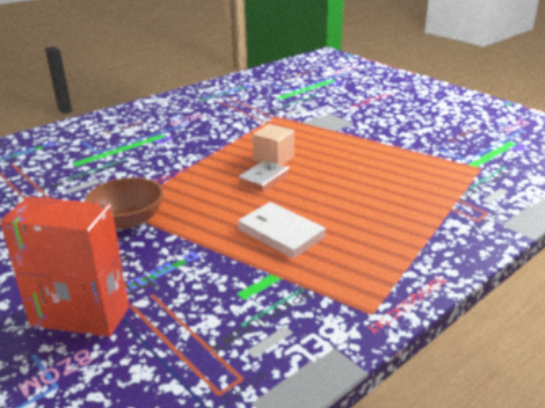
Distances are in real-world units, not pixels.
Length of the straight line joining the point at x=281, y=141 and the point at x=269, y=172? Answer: about 5.3 cm
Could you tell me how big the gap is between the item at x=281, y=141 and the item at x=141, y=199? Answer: about 16.7 cm
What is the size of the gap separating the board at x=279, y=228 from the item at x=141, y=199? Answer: about 9.6 cm
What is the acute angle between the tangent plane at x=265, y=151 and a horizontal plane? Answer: about 90 degrees
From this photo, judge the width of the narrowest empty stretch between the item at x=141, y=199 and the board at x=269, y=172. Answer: about 11.3 cm
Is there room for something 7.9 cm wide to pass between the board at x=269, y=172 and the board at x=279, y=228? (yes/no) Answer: no
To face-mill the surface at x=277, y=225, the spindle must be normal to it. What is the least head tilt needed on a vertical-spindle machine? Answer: about 0 degrees
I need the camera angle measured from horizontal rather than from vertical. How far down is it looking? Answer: about 32 degrees
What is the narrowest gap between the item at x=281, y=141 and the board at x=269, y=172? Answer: about 0.6 cm
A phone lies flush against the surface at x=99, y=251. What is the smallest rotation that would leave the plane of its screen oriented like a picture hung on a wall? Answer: about 1 degree
